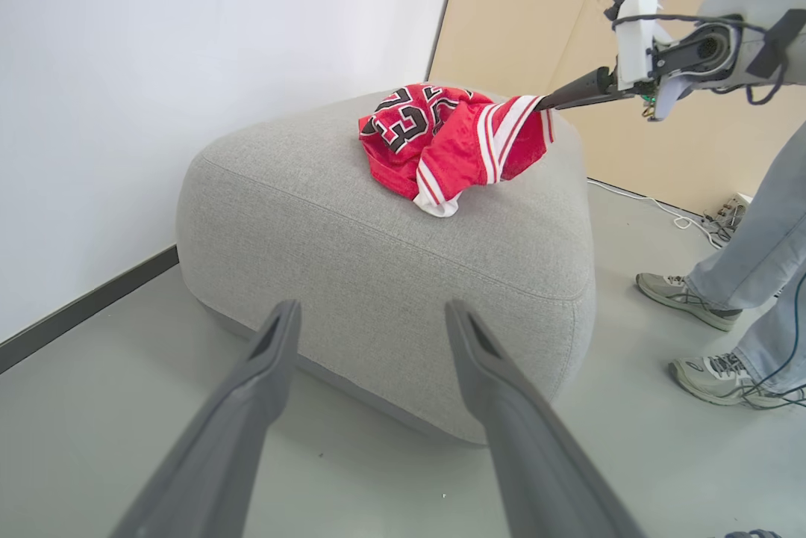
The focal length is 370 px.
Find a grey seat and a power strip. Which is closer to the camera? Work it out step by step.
Grey seat: at (387, 262), depth ≈ 38.8 cm
Power strip: at (724, 213), depth ≈ 153.6 cm
Compare the depths: 38.8 < 153.6
Answer: grey seat
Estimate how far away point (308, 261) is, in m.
0.420
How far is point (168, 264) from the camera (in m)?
0.758
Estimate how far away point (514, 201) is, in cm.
44.3
